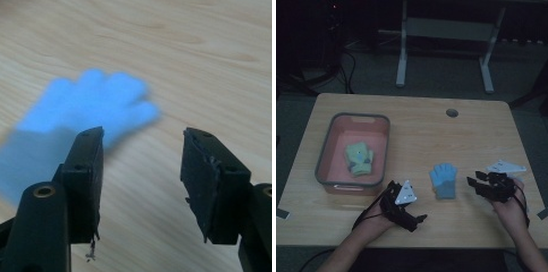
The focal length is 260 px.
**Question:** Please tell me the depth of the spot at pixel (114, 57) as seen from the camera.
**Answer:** 9.3 inches, roughly.

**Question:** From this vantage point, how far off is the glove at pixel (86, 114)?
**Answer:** It's 7.1 inches away.

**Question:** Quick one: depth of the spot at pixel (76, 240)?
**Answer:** That's 2.9 inches.

